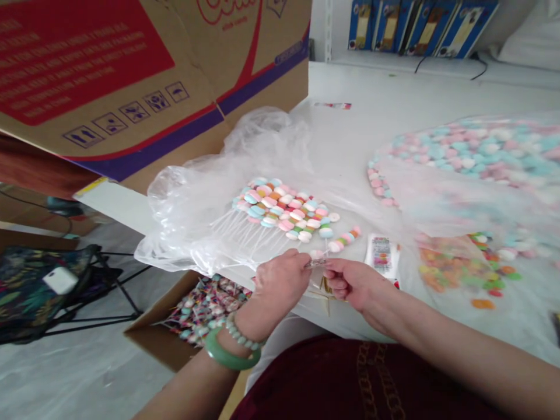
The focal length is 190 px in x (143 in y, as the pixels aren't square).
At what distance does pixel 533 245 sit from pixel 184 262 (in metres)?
0.651

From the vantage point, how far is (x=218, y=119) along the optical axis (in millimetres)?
436

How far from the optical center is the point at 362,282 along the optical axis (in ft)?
0.749

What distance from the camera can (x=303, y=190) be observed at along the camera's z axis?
0.400 m

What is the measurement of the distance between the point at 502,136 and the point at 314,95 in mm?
883

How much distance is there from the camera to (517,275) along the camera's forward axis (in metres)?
0.254

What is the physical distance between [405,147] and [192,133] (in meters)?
0.463

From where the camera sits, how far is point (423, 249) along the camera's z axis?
307mm

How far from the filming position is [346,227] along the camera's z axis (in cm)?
39.2

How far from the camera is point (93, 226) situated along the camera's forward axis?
4.239 feet

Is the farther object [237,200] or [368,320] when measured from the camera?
[237,200]

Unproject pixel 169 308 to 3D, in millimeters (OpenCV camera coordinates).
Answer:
(-336, 411, 662)

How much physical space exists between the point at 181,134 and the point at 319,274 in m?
0.439

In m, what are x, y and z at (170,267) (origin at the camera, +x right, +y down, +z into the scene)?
(-0.192, 0.137, 0.380)

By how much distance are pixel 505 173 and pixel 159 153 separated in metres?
0.646

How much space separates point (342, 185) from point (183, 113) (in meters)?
0.346

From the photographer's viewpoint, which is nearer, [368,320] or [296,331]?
[368,320]

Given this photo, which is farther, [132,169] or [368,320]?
[132,169]

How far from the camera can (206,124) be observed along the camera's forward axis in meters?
0.428

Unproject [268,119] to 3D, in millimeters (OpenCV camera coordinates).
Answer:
(-26, -340, 545)

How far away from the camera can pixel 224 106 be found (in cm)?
43.1
